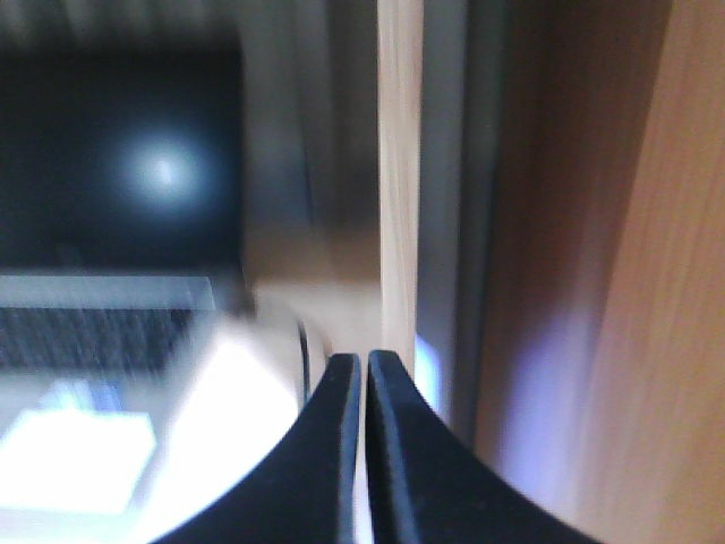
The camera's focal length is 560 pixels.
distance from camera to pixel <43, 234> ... 507 millimetres
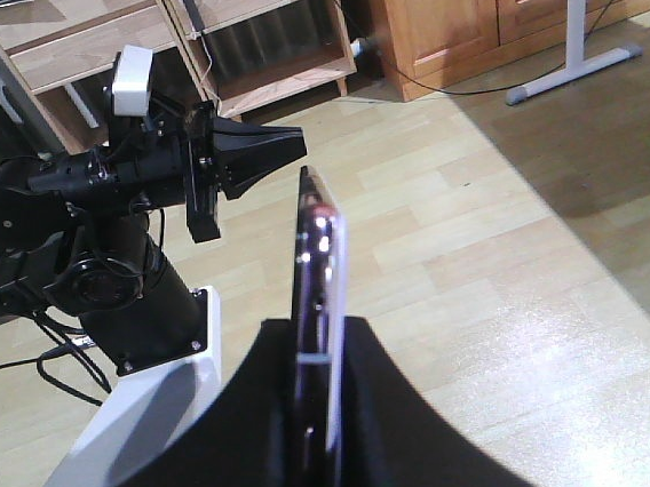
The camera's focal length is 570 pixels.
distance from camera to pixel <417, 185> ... 1824 millimetres
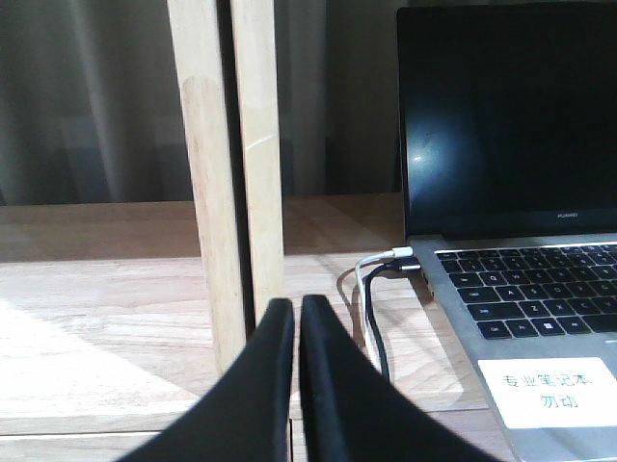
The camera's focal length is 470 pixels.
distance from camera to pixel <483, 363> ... 309 millimetres
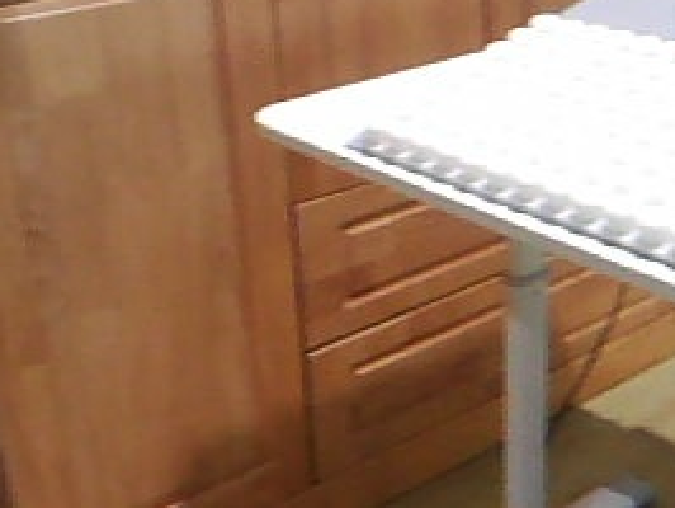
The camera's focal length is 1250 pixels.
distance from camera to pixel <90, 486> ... 1429 millimetres
